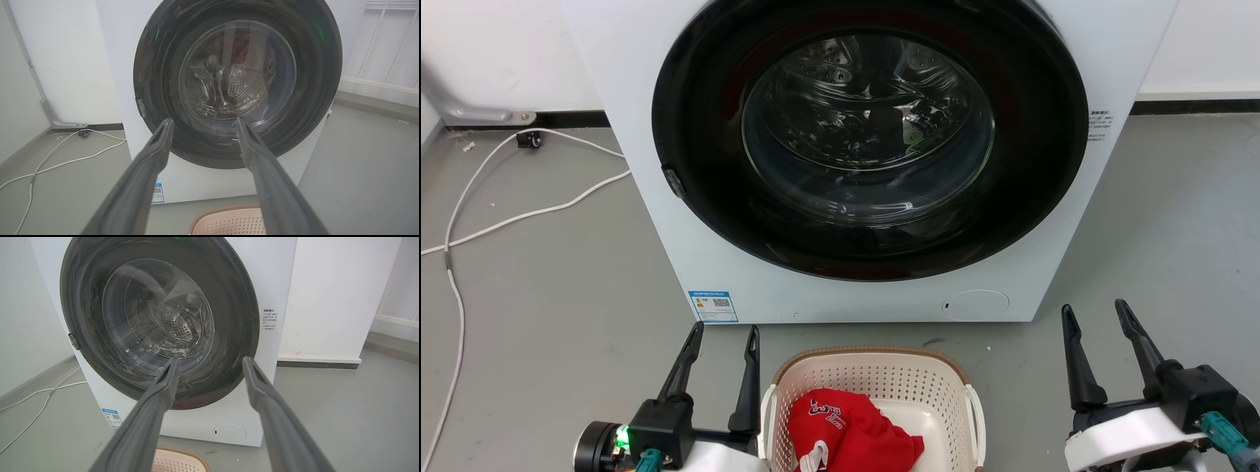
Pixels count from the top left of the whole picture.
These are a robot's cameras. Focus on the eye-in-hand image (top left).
Prompt: what is distance of the laundry basket at (225,222) to the camera
Tell me briefly.
Response: Maybe 47.2 cm.

Prompt: How far does the spot at pixel (228,56) lie from the point of view of this shot? Tell me briefly.
Response: 42.6 cm or so.

Prompt: Depth of the spot at pixel (336,112) from the viewer? Tell me briefly.
Response: About 133.4 cm.

